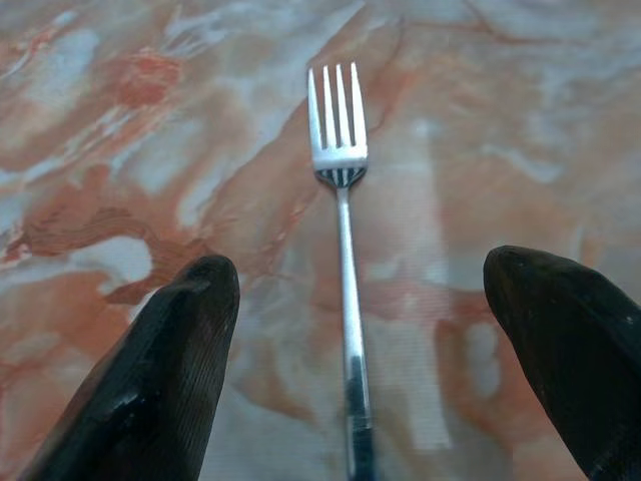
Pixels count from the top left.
> Need the camera-distance difference: the silver fork at (343, 229) minus the spot at (260, 403).
(1) 0.023 m
(2) 0.012 m
(1)
> Need the camera-distance difference: the spot at (20, 104) minus the spot at (621, 65).
(1) 0.011 m
(2) 0.033 m
(3) 0.019 m
(2)
> Need the camera-distance difference: the spot at (75, 48) minus the spot at (79, 263).
(1) 0.137 m
(2) 0.067 m
(3) 0.279 m
(4) 0.033 m
(2)
